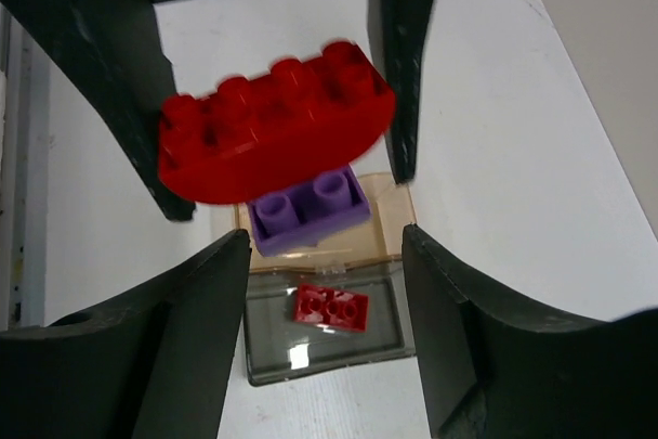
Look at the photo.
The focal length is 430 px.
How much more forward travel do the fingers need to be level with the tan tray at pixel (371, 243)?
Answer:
roughly 15.2 cm
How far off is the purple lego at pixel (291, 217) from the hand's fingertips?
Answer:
roughly 3.9 cm
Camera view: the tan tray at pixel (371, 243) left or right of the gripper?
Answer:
right
